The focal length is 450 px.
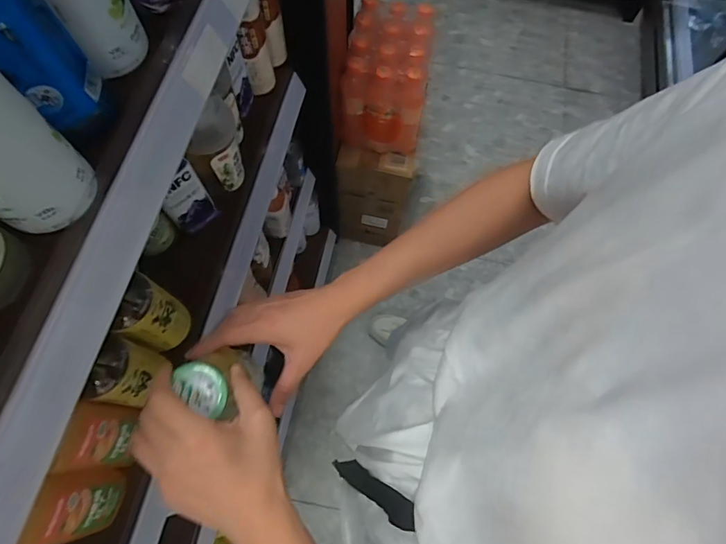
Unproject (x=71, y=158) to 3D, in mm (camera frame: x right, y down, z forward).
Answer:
(-194, -76, 302)

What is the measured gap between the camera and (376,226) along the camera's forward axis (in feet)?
4.743

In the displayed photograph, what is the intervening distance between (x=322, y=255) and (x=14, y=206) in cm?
117.1

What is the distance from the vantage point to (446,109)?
1.770 m

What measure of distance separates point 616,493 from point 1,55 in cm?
38.6

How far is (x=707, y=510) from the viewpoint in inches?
6.24

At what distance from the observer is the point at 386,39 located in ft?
3.135

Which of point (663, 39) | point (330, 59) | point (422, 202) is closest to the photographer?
point (330, 59)

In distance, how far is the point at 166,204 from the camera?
572mm

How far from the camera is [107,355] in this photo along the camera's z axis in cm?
46.2

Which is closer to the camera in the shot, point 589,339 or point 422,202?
point 589,339

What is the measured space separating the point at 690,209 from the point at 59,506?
53.5 centimetres

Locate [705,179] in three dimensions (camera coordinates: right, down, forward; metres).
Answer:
(0.156, -0.042, 0.200)

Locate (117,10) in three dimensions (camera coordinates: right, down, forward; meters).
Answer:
(-0.179, -0.192, 0.329)

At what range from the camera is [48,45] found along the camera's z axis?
0.278 m

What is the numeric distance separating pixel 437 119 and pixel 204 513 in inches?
65.80

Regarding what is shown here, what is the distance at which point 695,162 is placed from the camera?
8.27 inches

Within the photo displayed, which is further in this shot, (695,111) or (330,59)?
(330,59)

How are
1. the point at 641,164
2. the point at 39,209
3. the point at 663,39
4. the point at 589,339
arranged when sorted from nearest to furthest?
1. the point at 589,339
2. the point at 641,164
3. the point at 39,209
4. the point at 663,39

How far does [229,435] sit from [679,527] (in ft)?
0.881

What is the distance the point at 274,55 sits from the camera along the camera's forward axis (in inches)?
29.01

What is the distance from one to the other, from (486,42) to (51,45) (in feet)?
6.684
